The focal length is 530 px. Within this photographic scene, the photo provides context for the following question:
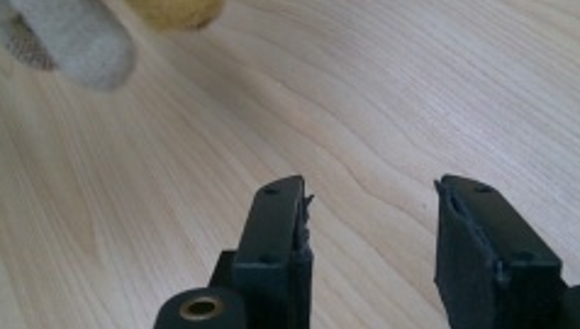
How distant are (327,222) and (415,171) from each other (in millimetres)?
40

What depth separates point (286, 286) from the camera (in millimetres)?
74

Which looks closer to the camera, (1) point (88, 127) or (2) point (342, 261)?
(2) point (342, 261)

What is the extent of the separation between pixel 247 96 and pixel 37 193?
0.112 m

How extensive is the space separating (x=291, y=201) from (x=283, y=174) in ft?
0.434

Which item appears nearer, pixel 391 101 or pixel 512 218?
pixel 512 218

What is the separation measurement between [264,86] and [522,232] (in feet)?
0.619

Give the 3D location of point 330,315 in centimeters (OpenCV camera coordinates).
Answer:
(1.5, 5.5, 19.0)

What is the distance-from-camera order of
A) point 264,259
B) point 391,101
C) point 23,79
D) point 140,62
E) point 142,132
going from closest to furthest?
point 264,259
point 391,101
point 142,132
point 140,62
point 23,79

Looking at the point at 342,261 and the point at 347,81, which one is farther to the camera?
the point at 347,81

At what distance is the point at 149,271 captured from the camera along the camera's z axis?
0.223 metres

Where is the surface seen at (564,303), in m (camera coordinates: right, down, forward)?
(0.036, 0.018, 0.067)

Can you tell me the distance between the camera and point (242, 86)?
0.846 feet

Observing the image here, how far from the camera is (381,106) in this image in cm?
22.8

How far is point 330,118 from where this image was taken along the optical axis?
0.233 metres

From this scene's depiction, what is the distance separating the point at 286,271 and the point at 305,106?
0.565ft

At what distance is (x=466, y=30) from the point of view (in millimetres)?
233

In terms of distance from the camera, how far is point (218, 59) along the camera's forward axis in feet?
0.892

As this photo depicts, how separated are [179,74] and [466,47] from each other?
0.141 meters

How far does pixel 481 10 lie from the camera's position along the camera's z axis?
236 mm

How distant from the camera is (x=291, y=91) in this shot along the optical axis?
247mm

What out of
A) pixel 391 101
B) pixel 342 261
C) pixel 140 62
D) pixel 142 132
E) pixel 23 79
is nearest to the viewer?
pixel 342 261

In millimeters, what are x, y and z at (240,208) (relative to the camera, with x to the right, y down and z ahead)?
(-20, 19, 224)
